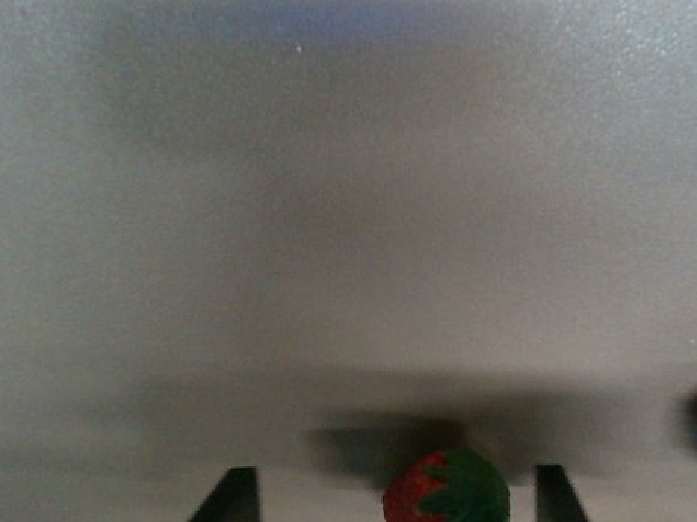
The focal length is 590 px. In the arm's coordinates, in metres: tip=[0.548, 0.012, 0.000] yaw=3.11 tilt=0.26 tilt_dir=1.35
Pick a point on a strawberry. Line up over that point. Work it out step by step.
Strawberry: pixel (448, 507)
Spot straight below the gripper: (397, 487)
Error right in the picture ≈ 0.015 m
Error up in the picture ≈ 0.007 m (as if seen from straight overhead; perspective puts the point's pixel below the landing spot)
Picture right, in the arm's axes = (cos(yaw), sin(yaw)) = (cos(3.11), sin(3.11)) = (-1.000, 0.032)
Picture up, in the arm's axes = (-sin(yaw), cos(yaw)) = (-0.032, -1.000)
Move = error right · picture right + error up · picture up = 0.015 · (-1.000, 0.032) + 0.007 · (-0.032, -1.000) = (-0.015, -0.007) m
New position = tip + move = (0.548, 0.012) + (-0.015, -0.007) = (0.533, 0.005) m
Length of the move = √((-0.015)² + (-0.007)²) = 0.017 m
Lined up to begin with (within 0.02 m)? 0.017 < 0.02, so yes
